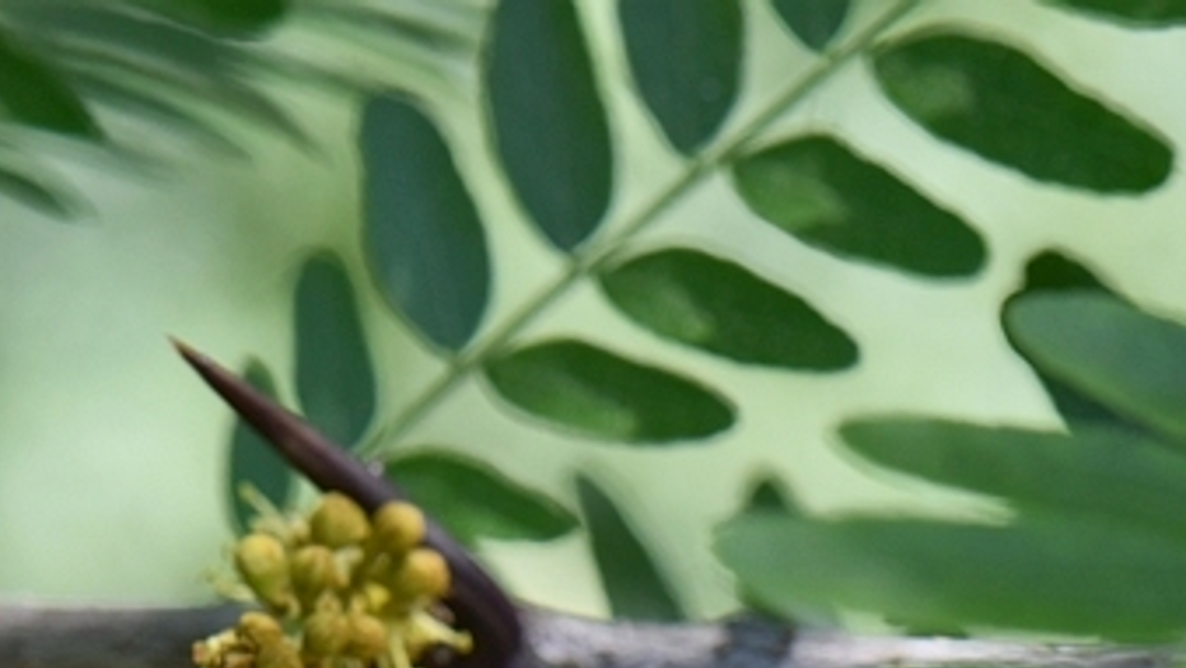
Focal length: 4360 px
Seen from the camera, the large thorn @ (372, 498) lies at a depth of 25 centimetres.
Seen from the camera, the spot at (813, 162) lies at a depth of 30 centimetres.
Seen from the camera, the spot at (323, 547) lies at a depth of 25 centimetres.
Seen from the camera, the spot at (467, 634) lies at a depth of 26 centimetres.
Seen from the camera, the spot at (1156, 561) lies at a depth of 20 centimetres.
